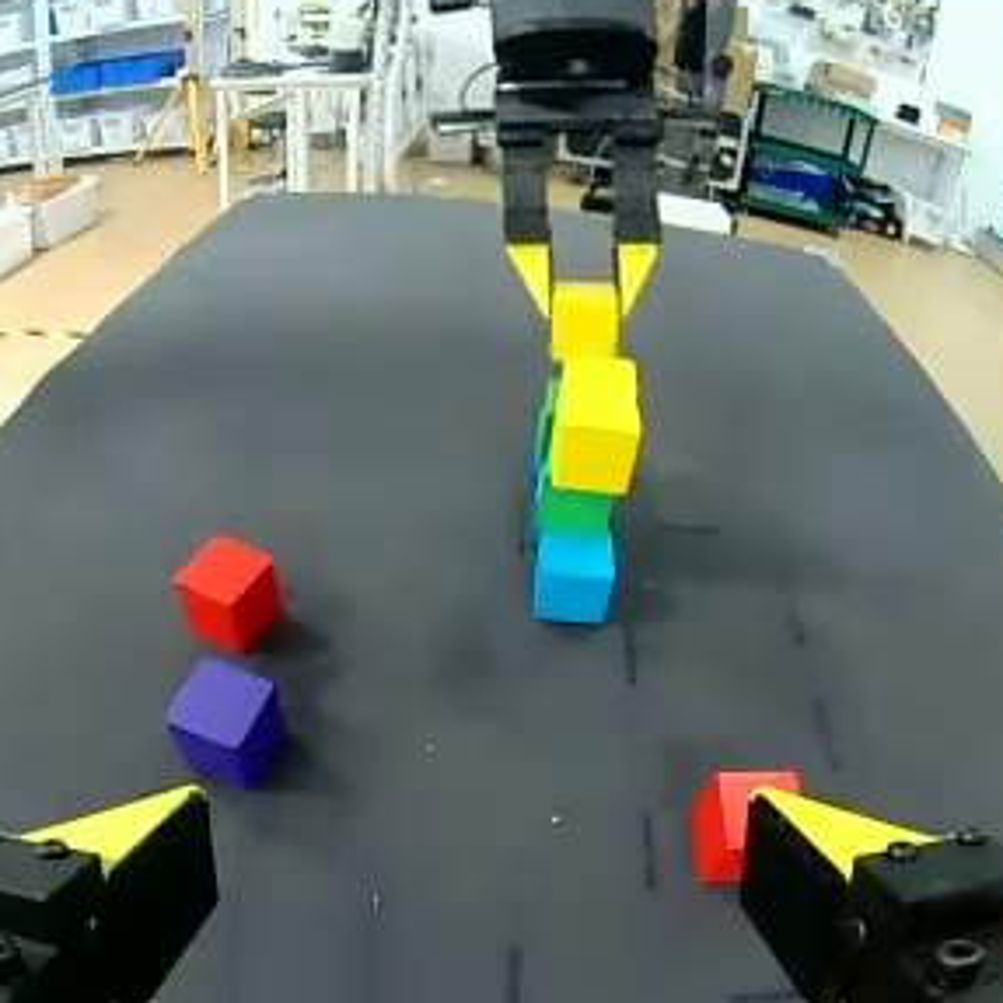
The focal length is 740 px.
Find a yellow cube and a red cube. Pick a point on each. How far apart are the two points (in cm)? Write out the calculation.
Yellow cube: pixel (595, 424), depth ~ 27.2 cm
Red cube: pixel (228, 585), depth ~ 27.3 cm
Offset across the image ~ 15.3 cm
Depth offset = 27.3 - 27.2 = 0.1 cm
Straight-line distance = sqrt(offset across the image**2 + depth offset**2) = sqrt(15.3**2 + 0.1**2) = 15.3 cm
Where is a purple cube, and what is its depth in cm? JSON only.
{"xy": [228, 725], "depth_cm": 22.6}
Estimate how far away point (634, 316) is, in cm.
56.3
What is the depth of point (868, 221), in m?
3.771
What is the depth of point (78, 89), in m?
3.291
